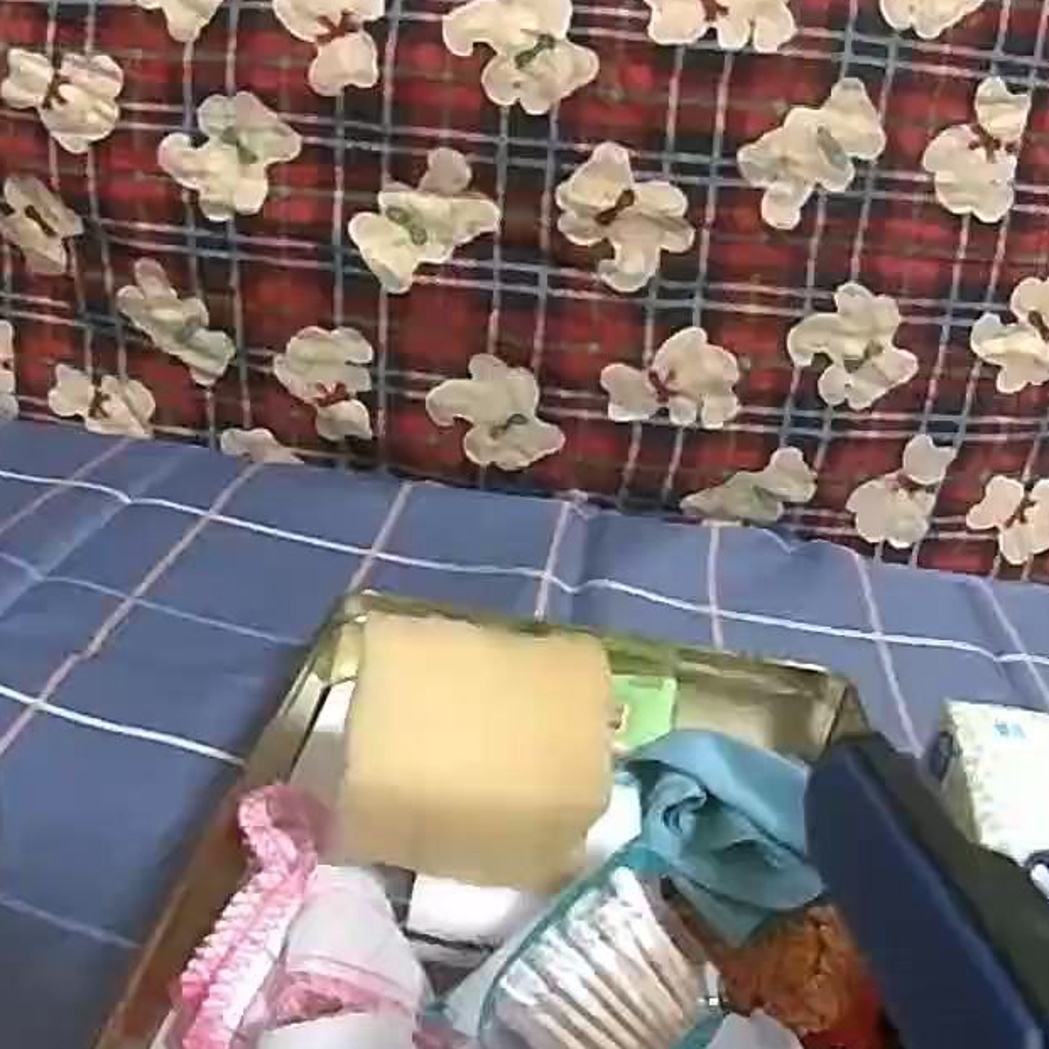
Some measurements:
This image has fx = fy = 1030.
Give your best guess for how wide the yellow sponge is. Report lengths in inches. The estimated width of the yellow sponge is 2.4 inches.
Of the yellow sponge and the gold tin tray, which has the smaller depth? Of the yellow sponge and the gold tin tray, the camera is closer to the yellow sponge.
